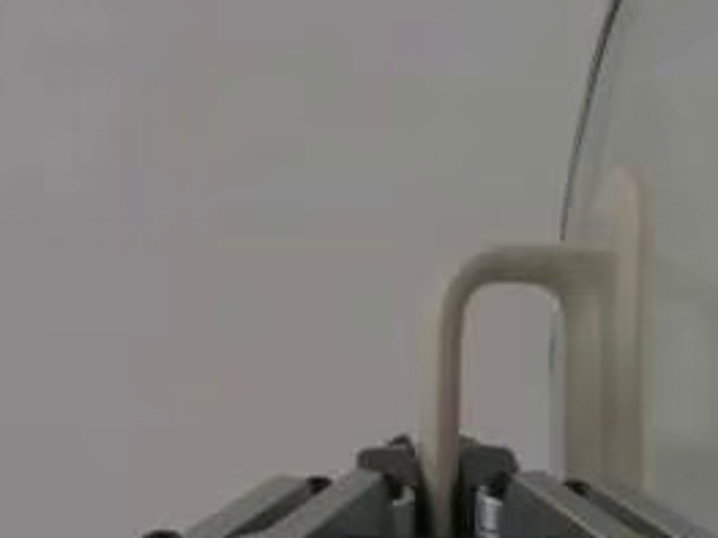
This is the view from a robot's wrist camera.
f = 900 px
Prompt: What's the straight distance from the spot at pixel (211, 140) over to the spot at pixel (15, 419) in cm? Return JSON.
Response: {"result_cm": 22.4}

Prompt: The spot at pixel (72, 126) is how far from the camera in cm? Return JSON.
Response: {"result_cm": 58.8}

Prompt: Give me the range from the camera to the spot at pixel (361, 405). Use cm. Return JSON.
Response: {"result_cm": 58.6}

